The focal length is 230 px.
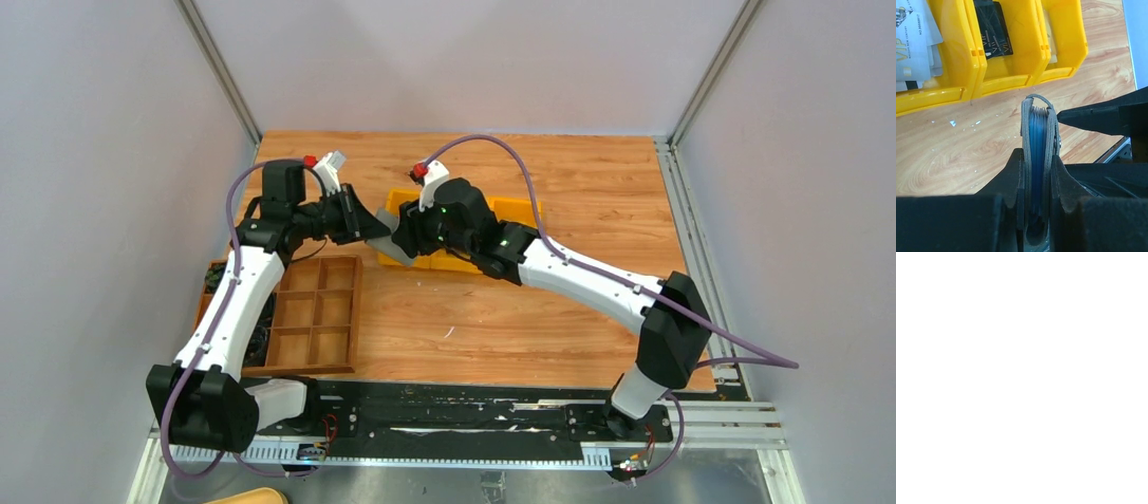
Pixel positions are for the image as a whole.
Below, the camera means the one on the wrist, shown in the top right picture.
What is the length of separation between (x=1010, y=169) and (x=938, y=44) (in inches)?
11.02

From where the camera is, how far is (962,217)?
33 mm

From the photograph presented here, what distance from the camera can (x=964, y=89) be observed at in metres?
0.310

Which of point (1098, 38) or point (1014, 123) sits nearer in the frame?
point (1014, 123)

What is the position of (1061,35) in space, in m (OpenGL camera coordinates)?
(0.081, 0.184, -0.453)

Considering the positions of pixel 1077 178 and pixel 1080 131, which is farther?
pixel 1080 131

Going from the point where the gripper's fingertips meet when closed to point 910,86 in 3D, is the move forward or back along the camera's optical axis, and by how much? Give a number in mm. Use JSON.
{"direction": "forward", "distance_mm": 147}

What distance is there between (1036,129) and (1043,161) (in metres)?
0.017

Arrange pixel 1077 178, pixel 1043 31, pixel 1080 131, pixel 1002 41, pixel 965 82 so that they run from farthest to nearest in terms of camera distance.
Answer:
pixel 1080 131, pixel 1002 41, pixel 1043 31, pixel 965 82, pixel 1077 178

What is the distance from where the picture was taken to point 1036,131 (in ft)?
0.371

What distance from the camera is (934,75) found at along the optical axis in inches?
12.82

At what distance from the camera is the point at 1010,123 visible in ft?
1.362

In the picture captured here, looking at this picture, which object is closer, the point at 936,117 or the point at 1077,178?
the point at 1077,178

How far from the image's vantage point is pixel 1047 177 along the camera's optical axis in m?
0.104

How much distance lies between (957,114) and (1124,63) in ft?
1.853

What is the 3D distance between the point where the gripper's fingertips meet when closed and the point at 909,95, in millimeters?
197

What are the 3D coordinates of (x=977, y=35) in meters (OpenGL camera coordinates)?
(-0.054, 0.112, -0.285)

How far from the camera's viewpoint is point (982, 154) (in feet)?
1.250

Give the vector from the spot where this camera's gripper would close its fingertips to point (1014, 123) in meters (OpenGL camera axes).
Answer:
(-0.024, 0.024, -0.272)

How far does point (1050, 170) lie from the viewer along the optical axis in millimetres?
108

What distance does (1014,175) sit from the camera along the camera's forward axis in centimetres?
9.7

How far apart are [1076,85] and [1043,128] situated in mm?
448

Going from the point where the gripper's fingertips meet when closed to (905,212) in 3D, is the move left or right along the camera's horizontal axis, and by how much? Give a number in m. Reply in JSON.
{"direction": "left", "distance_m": 0.029}

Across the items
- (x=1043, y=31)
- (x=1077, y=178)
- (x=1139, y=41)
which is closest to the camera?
(x=1077, y=178)

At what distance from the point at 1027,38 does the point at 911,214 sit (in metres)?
0.367

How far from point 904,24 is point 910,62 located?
4.5 centimetres

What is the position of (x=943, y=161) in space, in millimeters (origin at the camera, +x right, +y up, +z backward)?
(-114, -52, -342)
